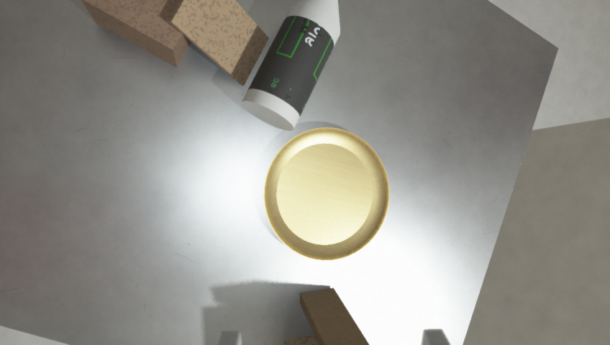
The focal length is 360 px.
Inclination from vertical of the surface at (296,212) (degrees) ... 90
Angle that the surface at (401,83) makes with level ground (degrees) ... 0
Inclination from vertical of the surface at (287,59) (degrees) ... 70
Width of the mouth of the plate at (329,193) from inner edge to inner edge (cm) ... 16.0
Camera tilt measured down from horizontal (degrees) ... 74
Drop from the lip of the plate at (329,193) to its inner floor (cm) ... 1.2
